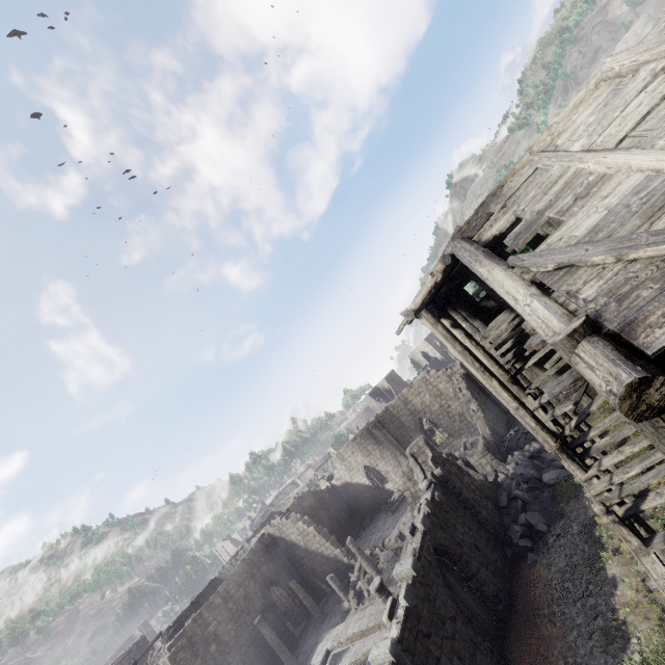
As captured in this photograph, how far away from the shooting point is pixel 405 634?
28.2 feet

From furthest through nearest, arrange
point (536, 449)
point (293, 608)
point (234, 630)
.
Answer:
point (293, 608) > point (234, 630) > point (536, 449)

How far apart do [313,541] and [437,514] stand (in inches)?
695

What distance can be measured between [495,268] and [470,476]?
44.1ft

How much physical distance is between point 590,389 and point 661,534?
38.7 feet

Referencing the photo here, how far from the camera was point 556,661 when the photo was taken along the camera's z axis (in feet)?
29.9

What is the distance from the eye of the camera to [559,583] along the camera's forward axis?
10938 mm

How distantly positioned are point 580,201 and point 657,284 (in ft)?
8.90

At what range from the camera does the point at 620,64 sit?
21.9ft

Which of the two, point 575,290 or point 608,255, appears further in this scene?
point 575,290

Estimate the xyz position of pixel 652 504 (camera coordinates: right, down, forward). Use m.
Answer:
(7.18, 3.87, 7.48)

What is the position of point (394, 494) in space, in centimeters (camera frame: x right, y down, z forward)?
(600, 1567, 3225)

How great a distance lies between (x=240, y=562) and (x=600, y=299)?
100 ft

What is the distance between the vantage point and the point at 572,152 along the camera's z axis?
21.9 ft

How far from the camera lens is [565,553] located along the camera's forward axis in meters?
11.6

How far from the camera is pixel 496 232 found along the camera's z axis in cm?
1259

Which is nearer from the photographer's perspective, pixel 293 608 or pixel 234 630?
pixel 234 630

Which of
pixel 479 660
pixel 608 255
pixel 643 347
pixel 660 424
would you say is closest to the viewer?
pixel 643 347

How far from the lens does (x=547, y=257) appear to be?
5535 millimetres

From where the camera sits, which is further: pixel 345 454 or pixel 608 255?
pixel 345 454

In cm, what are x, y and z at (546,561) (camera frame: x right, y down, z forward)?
(783, 840, 1219)

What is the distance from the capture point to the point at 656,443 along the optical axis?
407 cm

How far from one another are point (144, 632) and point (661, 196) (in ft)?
299
